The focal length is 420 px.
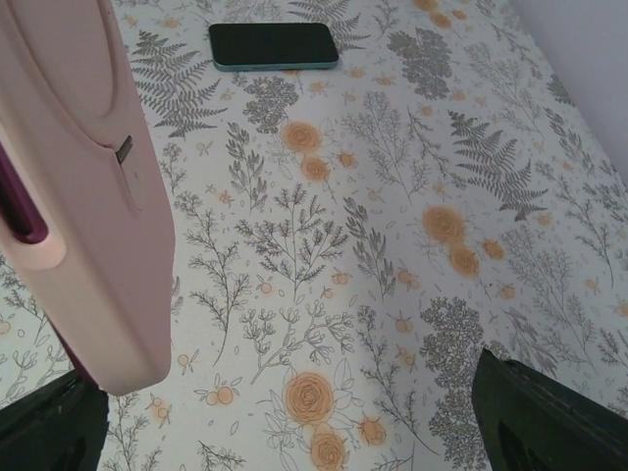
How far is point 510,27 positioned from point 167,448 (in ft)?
2.23

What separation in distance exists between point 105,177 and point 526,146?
534 millimetres

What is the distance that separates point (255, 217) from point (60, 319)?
32.5 centimetres

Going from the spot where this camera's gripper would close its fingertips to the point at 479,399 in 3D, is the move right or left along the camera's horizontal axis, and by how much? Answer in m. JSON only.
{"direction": "right", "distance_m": 0.041}

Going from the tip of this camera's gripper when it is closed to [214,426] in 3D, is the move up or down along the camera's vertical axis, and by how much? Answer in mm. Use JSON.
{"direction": "down", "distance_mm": 106}

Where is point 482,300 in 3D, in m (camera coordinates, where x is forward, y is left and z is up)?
(0.406, -0.158, -0.062)

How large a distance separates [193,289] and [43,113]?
0.30m

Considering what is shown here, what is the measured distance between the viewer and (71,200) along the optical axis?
0.210 feet

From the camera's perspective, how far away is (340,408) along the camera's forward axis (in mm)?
332

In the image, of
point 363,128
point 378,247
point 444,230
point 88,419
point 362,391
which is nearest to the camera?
point 88,419

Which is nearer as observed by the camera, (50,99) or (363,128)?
(50,99)

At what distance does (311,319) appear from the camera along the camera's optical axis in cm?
35.9

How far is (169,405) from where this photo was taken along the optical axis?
0.30 metres

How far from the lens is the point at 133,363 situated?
0.257 ft

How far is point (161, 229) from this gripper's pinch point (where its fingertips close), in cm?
5.7

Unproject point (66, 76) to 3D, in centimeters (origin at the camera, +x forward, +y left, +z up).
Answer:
(7.1, 4.3, 2.8)

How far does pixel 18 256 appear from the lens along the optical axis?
0.06 m

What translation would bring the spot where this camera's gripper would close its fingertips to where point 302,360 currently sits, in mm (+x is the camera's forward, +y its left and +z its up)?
(247, 6, -67)

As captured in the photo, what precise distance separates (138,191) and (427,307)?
0.33 metres

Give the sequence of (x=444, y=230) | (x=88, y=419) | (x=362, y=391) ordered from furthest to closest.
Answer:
(x=444, y=230) → (x=362, y=391) → (x=88, y=419)

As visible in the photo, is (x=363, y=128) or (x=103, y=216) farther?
(x=363, y=128)

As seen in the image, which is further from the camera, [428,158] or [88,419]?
[428,158]

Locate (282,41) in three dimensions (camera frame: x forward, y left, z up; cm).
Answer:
(49.4, 3.8, 22.7)

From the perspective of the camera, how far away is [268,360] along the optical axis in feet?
1.10

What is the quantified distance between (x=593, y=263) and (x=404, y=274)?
8.51 inches

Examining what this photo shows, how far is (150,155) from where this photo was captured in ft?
0.39

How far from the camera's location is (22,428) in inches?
2.57
